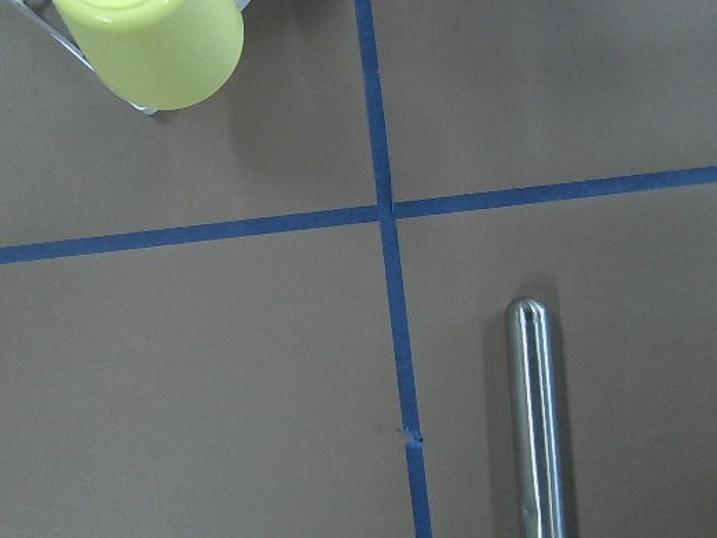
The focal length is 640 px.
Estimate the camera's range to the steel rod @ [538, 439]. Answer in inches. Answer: 14.5 inches
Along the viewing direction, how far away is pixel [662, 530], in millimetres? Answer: 384 millimetres
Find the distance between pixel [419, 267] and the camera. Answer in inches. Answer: 15.0 inches
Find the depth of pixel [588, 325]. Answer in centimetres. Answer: 38.2 centimetres
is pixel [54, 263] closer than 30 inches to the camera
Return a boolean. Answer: true
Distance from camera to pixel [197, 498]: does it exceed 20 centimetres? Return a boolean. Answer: true
